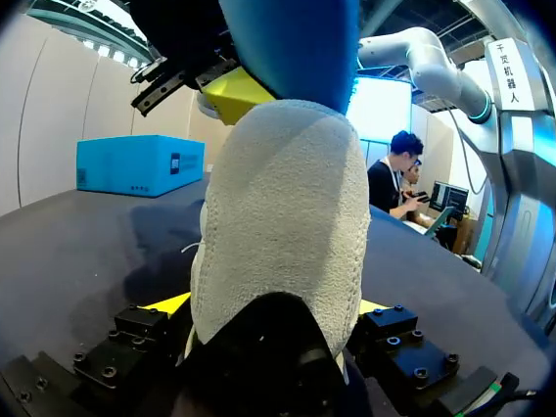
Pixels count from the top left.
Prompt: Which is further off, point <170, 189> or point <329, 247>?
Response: The farther one is point <170, 189>.

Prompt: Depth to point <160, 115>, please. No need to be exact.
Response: I'd say 2143 mm.

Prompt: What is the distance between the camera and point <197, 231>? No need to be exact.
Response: Estimated at 269 mm.

